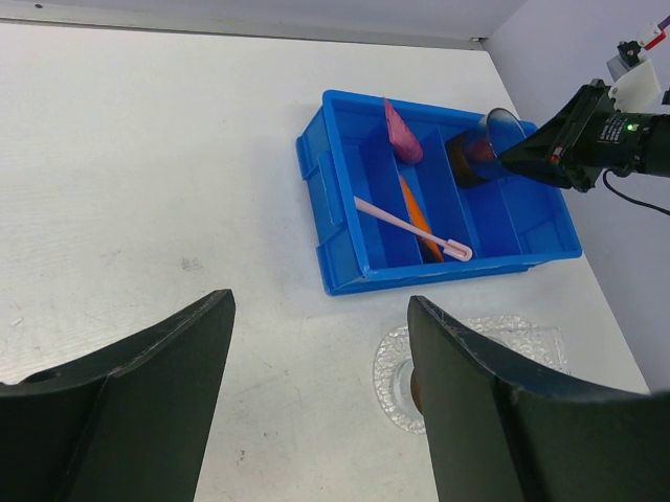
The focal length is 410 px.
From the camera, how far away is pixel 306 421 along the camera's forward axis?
38.4cm

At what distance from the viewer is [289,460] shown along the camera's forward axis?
14.42 inches

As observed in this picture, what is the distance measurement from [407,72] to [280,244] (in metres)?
0.360

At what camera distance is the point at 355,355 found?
429 millimetres

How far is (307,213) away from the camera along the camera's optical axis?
453mm

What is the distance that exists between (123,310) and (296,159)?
0.790 ft

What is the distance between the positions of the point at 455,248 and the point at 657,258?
0.447m

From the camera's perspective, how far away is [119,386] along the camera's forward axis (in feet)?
0.239

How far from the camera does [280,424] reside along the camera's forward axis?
0.372 metres

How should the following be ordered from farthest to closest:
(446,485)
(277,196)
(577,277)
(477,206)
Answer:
1. (577,277)
2. (477,206)
3. (277,196)
4. (446,485)

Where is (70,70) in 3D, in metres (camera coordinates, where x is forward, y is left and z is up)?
(0.381, 0.245, 0.173)

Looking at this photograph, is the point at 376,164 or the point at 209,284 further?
the point at 376,164

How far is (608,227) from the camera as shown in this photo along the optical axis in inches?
26.86

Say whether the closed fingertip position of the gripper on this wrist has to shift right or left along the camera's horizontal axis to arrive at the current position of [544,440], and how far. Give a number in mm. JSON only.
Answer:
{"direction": "right", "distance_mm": 32}

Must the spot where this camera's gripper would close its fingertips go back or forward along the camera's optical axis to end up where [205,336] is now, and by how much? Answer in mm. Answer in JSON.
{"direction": "back", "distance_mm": 30}

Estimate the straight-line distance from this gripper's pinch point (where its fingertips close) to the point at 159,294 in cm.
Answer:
25.5

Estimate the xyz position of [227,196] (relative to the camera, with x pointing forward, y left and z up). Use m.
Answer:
(0.416, 0.106, 0.060)

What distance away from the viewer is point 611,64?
0.441 metres

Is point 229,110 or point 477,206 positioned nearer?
point 229,110

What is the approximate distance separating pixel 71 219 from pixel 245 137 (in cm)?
18.9

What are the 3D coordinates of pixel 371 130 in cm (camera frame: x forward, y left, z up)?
(48.0, -4.5, 14.6)

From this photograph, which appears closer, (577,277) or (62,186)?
(62,186)

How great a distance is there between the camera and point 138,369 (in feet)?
0.263

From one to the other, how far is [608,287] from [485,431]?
773 mm

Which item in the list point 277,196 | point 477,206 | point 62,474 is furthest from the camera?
point 477,206

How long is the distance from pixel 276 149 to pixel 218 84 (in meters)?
0.095

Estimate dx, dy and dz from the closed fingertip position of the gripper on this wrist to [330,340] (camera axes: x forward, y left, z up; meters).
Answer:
(0.271, -0.002, -0.069)
